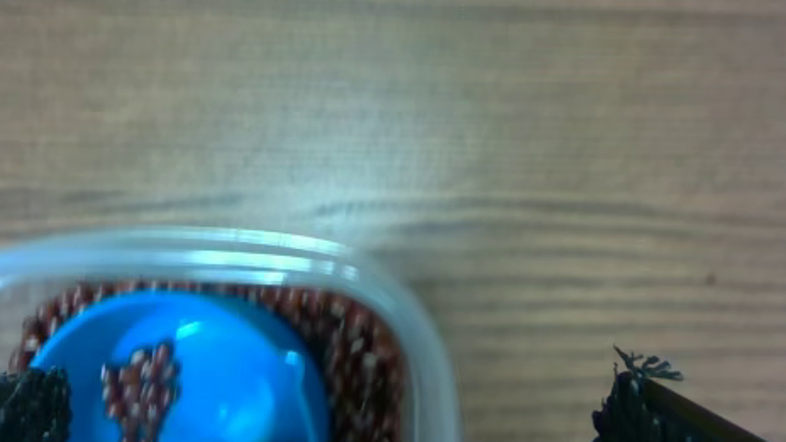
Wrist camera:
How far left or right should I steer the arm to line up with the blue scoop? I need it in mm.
32 left
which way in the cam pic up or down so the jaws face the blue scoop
down
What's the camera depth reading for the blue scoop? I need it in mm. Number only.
181
